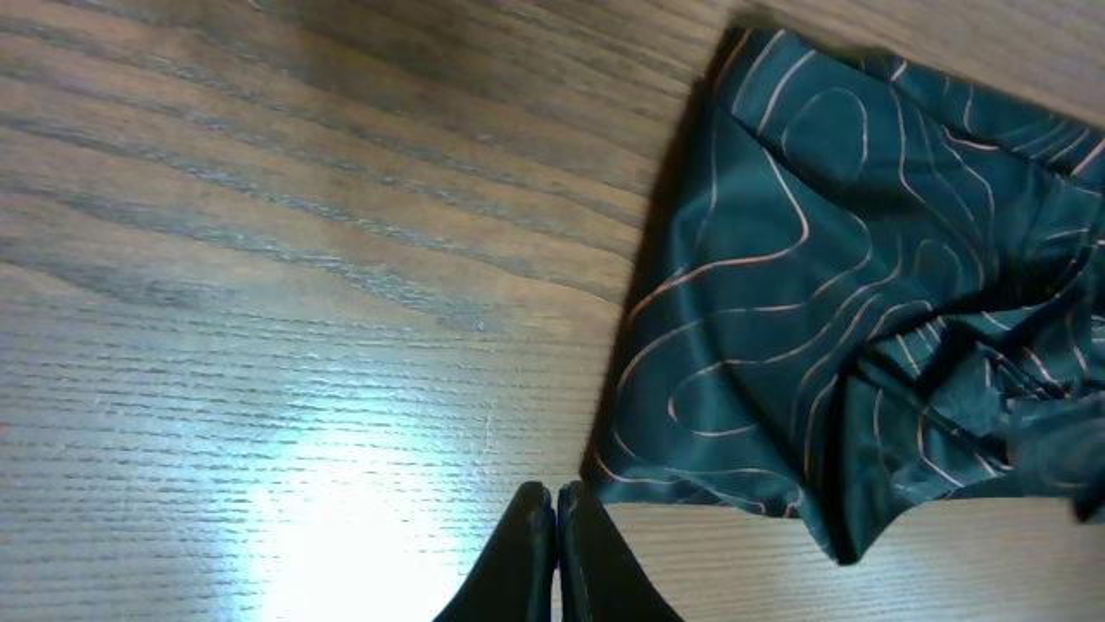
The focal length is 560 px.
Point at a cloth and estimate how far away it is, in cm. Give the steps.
Location: (857, 368)
Opposite edges: (825, 549), (950, 78)
Size in the image = √((950 - 825)² + (549 - 78)²) = 487 px
Actual size ≈ 20.7 cm
Distance = focal length × actual size / size in the image = 560 × 20.7 / 487 = 23.8 cm
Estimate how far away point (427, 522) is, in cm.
19.1
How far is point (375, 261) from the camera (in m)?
0.164
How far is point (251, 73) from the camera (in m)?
0.143
